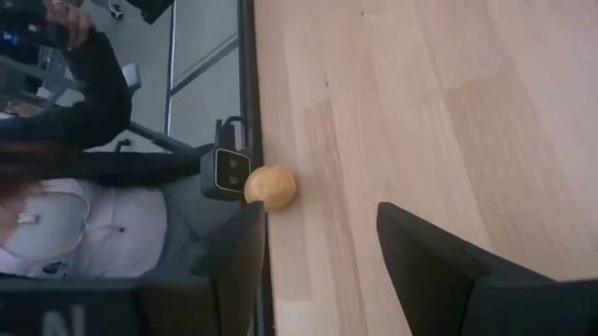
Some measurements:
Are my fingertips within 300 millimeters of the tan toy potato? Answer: Yes.
